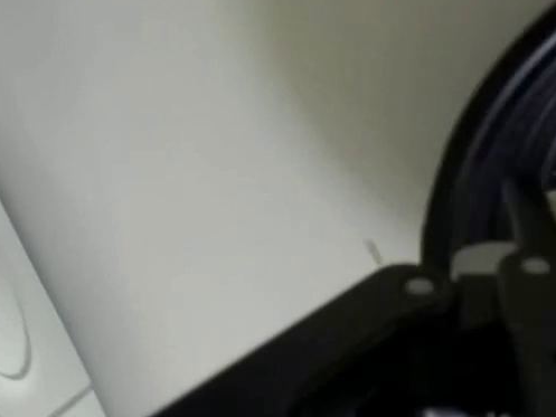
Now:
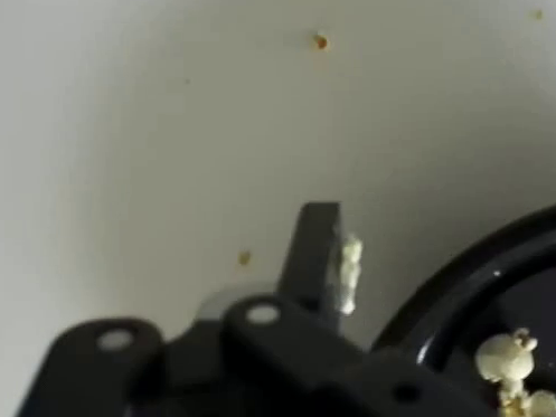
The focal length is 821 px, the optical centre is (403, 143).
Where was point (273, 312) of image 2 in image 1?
on the gripper
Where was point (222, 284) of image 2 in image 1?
out of view
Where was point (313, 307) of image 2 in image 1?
on the gripper
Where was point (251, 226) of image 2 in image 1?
out of view
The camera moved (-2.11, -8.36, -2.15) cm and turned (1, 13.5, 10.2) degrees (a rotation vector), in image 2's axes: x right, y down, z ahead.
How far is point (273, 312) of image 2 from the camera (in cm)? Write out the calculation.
Same point in image 1: it moves with the camera, so can't triangulate
Depth by eye ≈ 11.4 cm
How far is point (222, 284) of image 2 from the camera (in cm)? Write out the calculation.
Same point in image 1: out of view, so can't triangulate
Depth by eye ≈ 26.6 cm
